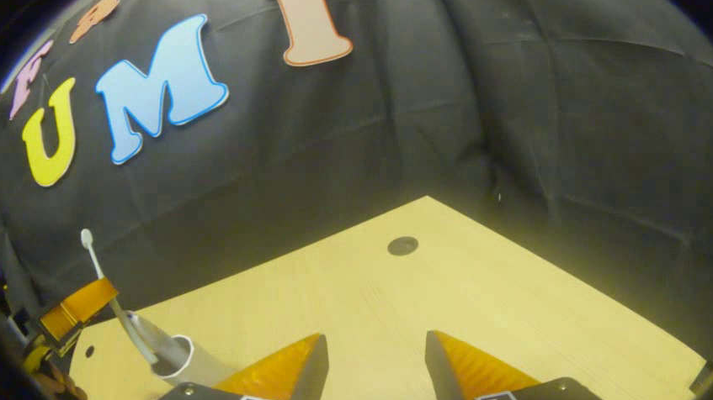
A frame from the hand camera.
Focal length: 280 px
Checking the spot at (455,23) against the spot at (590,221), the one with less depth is the spot at (590,221).
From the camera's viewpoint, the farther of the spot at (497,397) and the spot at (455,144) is the spot at (455,144).
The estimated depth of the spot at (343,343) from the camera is 299 mm.
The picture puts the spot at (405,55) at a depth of 564 mm.
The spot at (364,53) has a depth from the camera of 556 mm.
